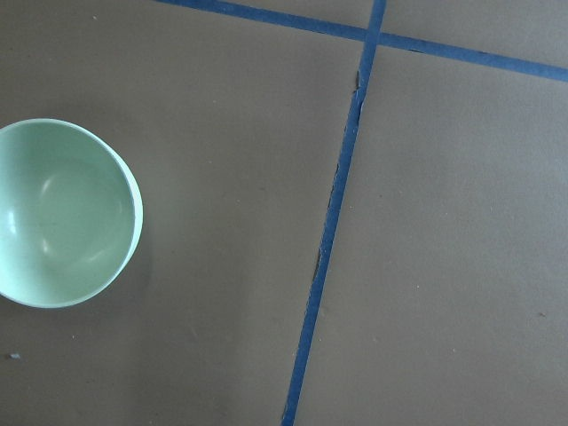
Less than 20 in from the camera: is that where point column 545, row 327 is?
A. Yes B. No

A.

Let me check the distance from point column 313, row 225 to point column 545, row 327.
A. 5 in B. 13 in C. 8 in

C.

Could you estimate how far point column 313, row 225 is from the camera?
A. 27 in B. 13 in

B.

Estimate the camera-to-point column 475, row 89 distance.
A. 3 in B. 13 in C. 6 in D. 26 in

B.

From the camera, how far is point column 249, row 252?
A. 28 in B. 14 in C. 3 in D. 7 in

B.

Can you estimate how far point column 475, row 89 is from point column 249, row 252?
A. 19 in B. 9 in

B.

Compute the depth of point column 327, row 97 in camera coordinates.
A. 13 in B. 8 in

A.

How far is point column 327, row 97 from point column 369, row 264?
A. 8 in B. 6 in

B.

